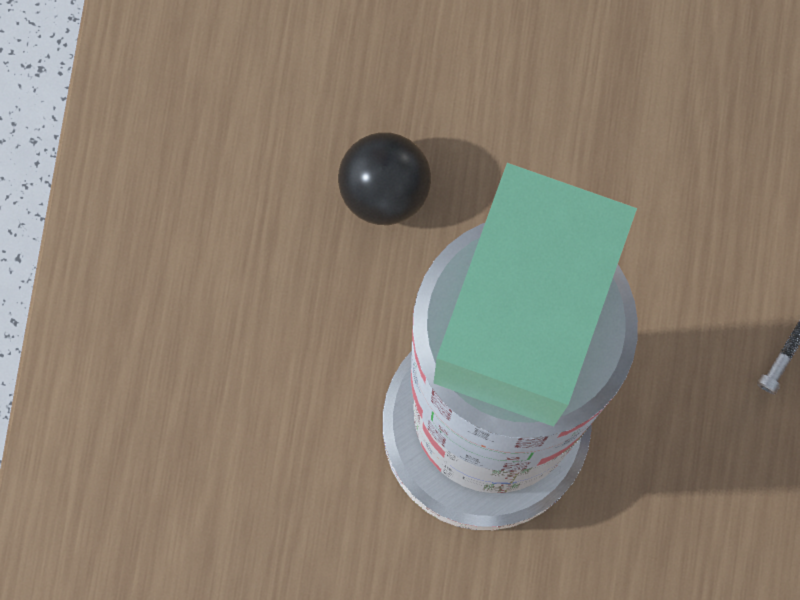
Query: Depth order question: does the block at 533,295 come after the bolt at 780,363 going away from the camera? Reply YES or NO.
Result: NO
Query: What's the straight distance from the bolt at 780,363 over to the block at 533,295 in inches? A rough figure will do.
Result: about 14 inches
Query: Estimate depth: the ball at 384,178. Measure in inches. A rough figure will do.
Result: about 34 inches
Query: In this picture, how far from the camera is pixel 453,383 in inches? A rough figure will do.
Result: about 23 inches
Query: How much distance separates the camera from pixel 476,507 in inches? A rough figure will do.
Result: about 33 inches
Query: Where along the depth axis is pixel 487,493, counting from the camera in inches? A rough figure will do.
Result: about 33 inches
